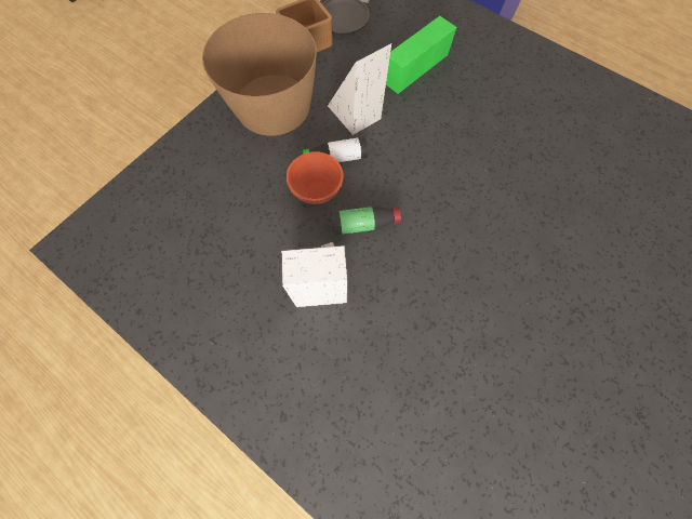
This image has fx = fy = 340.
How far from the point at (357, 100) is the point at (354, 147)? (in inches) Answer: 4 inches.
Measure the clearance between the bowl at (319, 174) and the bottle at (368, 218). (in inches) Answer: 1 inch.
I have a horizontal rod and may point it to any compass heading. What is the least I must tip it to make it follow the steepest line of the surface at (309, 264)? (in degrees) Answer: 0 deg.
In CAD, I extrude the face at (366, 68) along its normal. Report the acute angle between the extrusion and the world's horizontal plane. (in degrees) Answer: 0 deg.
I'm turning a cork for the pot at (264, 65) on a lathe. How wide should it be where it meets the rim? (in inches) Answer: 9 inches.
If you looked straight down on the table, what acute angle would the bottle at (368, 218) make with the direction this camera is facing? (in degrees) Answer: 81 deg.
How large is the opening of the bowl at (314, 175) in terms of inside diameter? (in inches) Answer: 4 inches.
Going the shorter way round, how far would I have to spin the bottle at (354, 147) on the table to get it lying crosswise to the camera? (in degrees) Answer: 11 deg.
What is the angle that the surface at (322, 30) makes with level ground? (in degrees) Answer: 89 deg.
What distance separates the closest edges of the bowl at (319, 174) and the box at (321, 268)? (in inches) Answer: 5 inches.
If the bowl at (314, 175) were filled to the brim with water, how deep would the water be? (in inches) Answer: 2 inches.
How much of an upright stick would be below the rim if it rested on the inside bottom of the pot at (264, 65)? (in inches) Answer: 5 inches.
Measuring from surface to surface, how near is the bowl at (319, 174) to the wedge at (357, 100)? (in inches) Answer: 4 inches.
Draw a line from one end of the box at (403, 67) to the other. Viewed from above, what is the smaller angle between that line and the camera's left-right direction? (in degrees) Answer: 44 deg.
